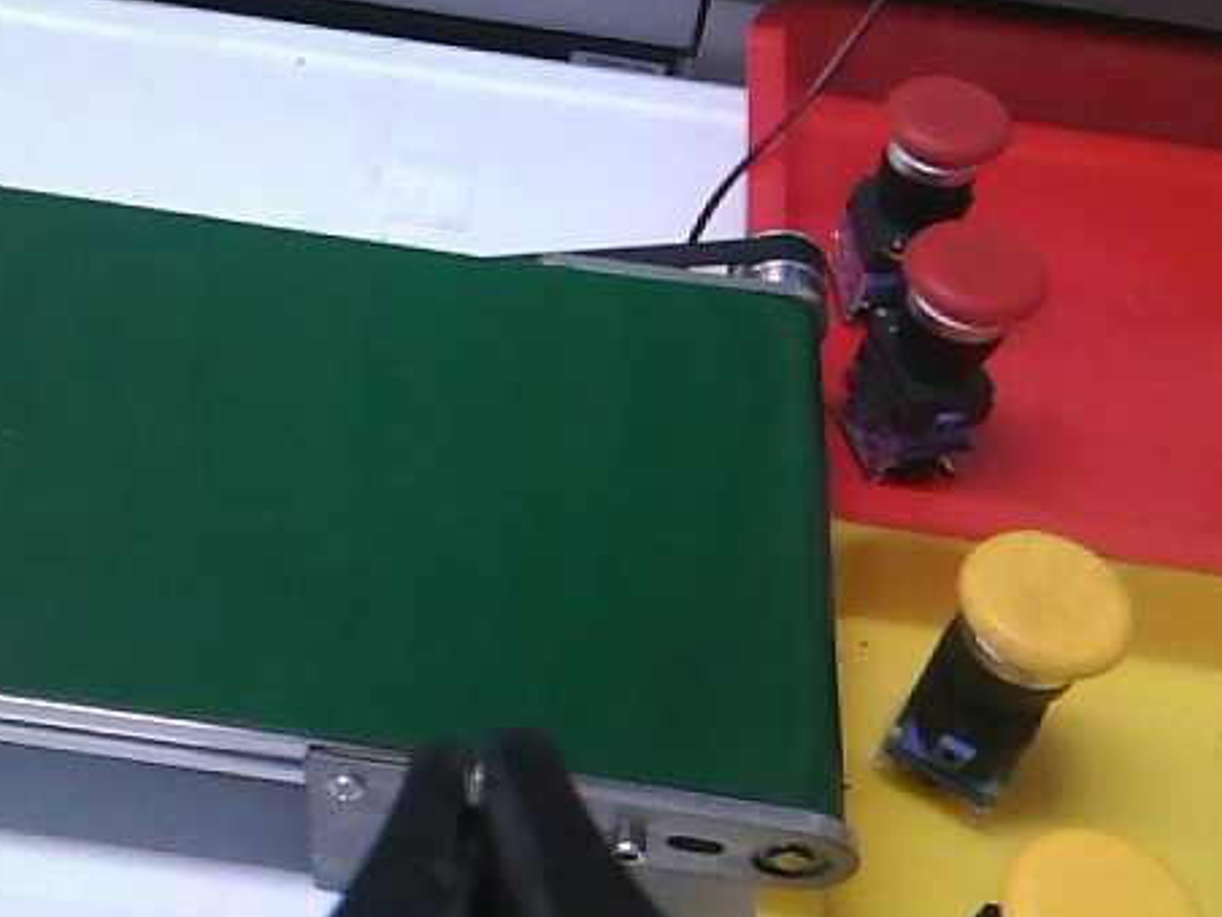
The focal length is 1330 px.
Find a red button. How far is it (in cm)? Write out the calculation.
Position in the image: (950, 125)
Edge pixels: (890, 123), (1009, 123)
Apparent size = 1009 - 890 = 119 px
True size ≈ 3.4 cm
Distance from the camera = focal length × true size / apparent size = 1330 × 3.4 / 119 = 38.0 cm
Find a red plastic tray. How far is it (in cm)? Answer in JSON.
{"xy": [1166, 428], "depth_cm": 42.8}
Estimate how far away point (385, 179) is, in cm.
48.7
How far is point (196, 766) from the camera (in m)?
0.279
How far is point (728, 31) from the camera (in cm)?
52.1
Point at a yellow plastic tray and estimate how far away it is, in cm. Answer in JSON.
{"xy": [1201, 753], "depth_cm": 35.5}
